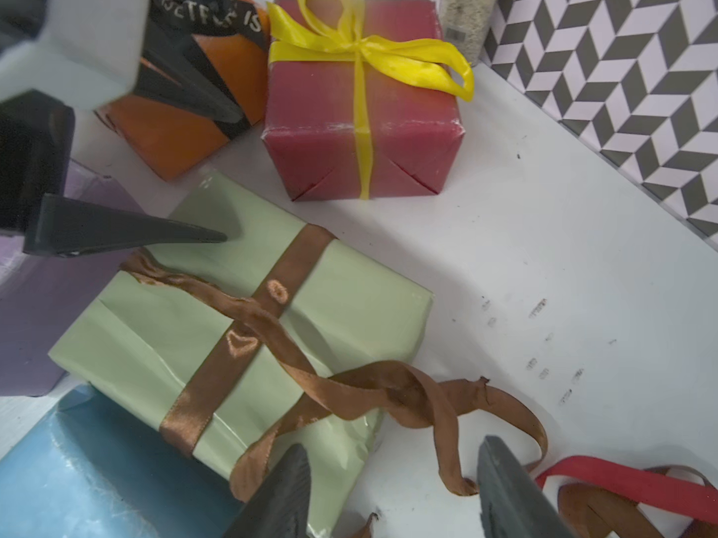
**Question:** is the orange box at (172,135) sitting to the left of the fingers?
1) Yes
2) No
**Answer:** 1

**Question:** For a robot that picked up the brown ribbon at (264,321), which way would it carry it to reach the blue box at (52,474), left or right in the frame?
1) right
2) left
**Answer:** 2

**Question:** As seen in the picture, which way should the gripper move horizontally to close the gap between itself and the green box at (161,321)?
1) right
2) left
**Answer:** 2

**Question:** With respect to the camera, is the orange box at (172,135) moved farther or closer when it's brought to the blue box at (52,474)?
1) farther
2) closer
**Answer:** 2

